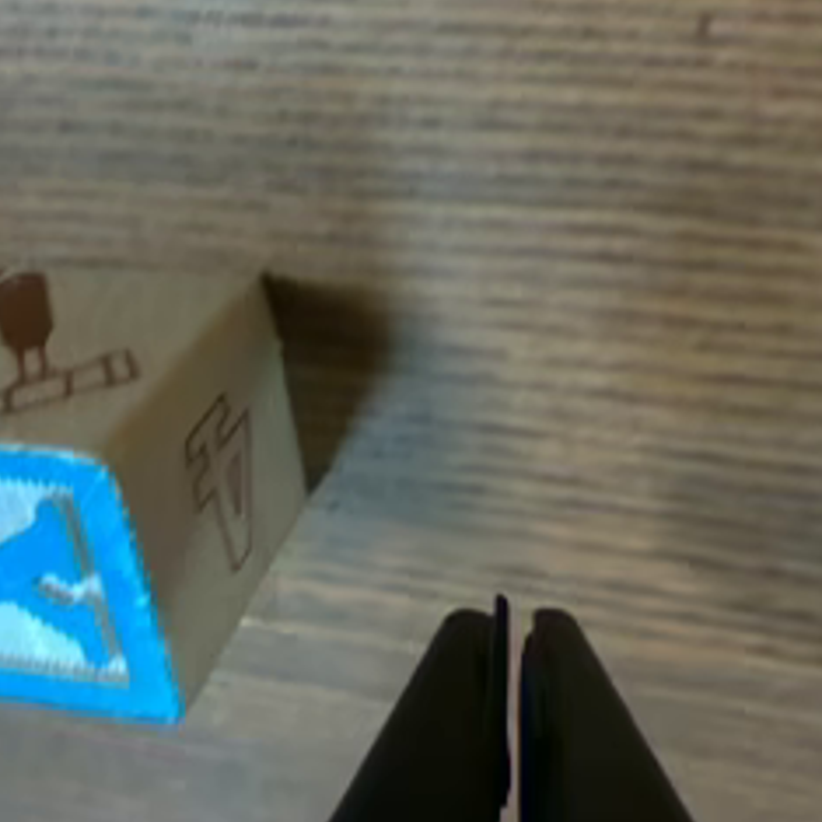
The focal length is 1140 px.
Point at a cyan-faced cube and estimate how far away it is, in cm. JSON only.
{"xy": [57, 470], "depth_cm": 8.9}
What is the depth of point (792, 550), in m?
0.12
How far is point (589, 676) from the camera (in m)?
0.08
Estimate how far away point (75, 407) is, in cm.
9.3
